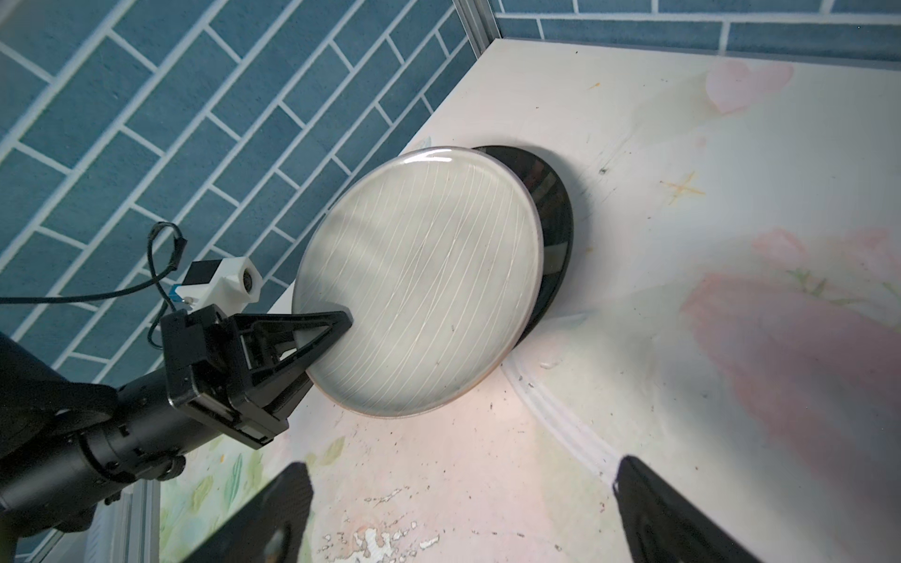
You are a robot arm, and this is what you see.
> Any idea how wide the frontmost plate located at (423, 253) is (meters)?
0.19 m
